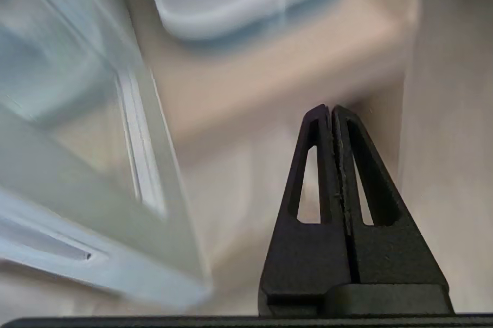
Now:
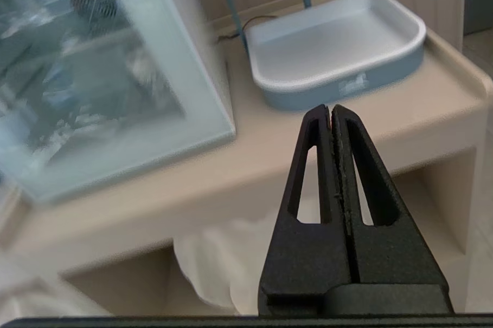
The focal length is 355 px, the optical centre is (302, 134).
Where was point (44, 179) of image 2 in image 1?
out of view
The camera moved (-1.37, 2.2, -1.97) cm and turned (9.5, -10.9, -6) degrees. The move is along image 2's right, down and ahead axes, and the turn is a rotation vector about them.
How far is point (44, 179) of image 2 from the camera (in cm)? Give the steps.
In image 1: out of view, so can't triangulate
Estimated depth ≈ 59.6 cm
